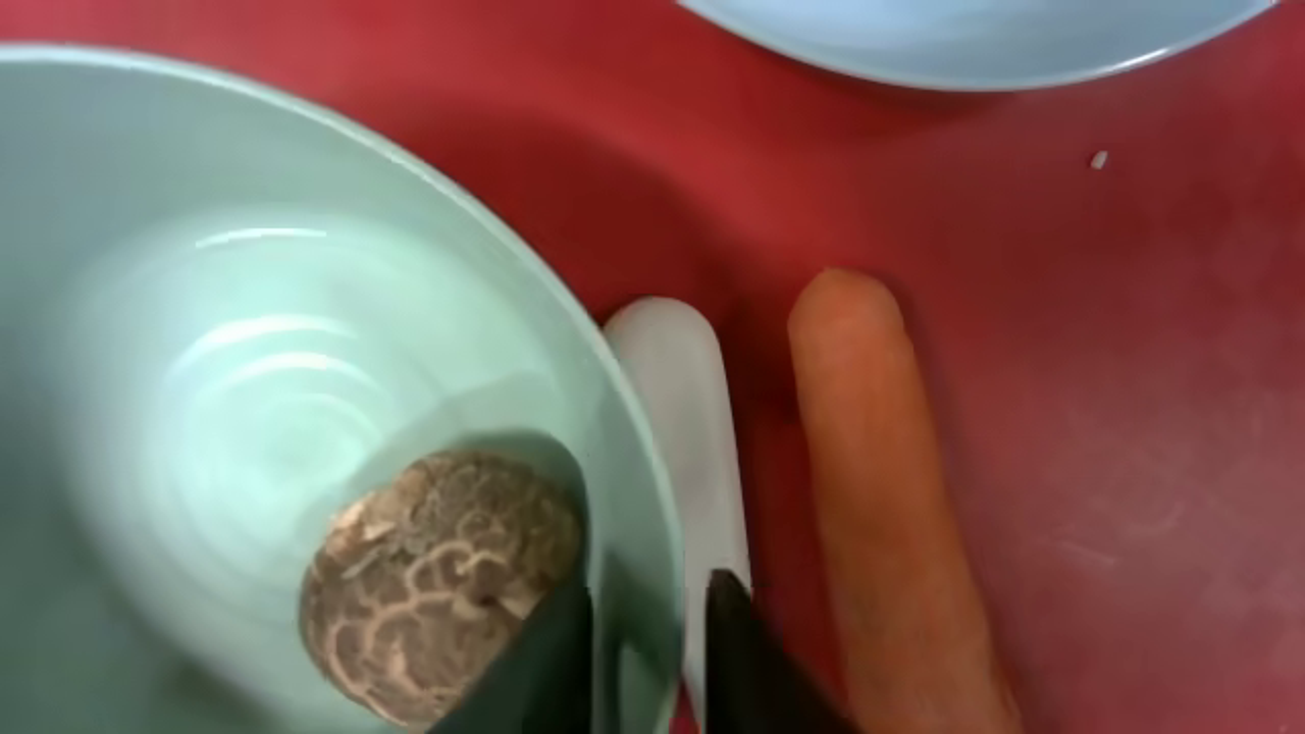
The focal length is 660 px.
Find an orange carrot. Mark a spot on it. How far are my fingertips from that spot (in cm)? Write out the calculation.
Where the fingertips would meet: at (647, 602), depth ≈ 9.5 cm
Orange carrot: at (877, 490), depth ≈ 11.3 cm
Forward = object depth − fingertip depth = 11.3 − 9.5 = 1.8 cm
Right of the fingertips ≈ 3.9 cm
Down from the fingertips ≈ -1.3 cm
Total distance = √(forward² + right² + down²) = √(1.8² + 3.9² + (-1.3)²) = 4.5 cm
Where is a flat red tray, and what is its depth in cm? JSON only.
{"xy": [1163, 408], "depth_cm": 13.7}
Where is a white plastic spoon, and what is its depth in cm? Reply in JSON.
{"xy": [684, 408], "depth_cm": 10.8}
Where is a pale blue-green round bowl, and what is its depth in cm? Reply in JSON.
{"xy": [243, 306], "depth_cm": 10.9}
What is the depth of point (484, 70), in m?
0.110
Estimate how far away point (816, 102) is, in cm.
11.7
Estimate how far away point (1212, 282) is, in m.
0.132
